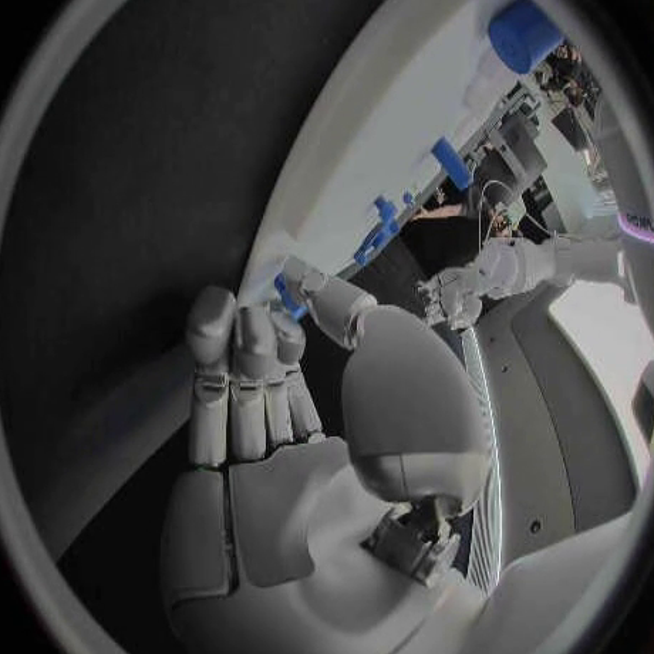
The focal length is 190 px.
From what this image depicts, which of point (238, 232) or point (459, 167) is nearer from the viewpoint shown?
point (238, 232)

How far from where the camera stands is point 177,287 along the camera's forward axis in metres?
0.067

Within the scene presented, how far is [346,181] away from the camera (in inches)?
2.75

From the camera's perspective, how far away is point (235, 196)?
6.1 centimetres

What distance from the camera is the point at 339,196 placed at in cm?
7.7

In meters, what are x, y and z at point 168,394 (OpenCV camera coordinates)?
(-0.128, 0.044, 0.119)

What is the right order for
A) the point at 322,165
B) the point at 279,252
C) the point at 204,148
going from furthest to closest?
the point at 279,252 > the point at 322,165 > the point at 204,148

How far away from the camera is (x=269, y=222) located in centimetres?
7.9

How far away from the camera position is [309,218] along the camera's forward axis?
0.073 metres

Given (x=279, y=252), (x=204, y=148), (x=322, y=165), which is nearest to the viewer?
(x=204, y=148)

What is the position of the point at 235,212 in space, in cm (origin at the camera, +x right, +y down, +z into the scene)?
(-3.7, -3.7, 6.7)

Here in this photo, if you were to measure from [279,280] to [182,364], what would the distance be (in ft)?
0.282

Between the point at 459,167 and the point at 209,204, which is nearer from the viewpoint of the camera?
the point at 209,204

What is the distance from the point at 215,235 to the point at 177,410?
0.172 m

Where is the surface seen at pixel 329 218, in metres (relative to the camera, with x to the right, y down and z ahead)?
(0.001, -0.042, 0.087)

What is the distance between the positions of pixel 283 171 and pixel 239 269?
51 millimetres

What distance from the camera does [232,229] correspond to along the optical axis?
0.073 meters

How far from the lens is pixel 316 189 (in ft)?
0.215

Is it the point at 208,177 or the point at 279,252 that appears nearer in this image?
the point at 208,177

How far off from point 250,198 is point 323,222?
0.035 m

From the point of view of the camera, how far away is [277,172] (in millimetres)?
68

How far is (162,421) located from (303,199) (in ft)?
0.674

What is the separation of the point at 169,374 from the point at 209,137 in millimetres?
124
